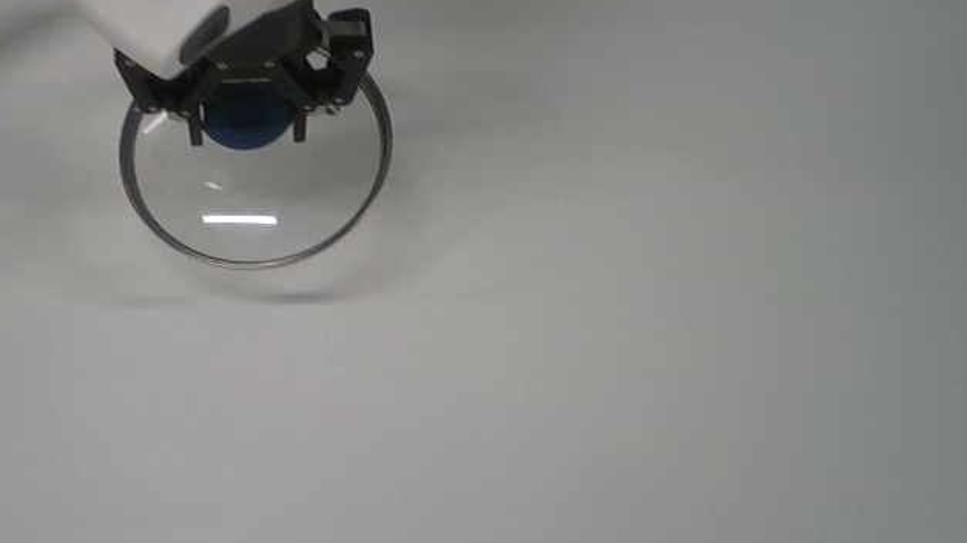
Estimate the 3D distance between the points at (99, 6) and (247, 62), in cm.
9.9
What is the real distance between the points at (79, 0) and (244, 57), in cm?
9.9
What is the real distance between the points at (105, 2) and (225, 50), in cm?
8.3
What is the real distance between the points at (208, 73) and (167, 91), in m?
0.052
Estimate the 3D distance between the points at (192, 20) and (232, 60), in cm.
8.2
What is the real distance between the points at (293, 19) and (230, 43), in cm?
3.3
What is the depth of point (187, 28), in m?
0.610
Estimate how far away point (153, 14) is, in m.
0.612
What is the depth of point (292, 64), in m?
0.744
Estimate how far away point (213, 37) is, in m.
0.630
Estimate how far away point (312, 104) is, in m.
0.783
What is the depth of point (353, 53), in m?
0.737
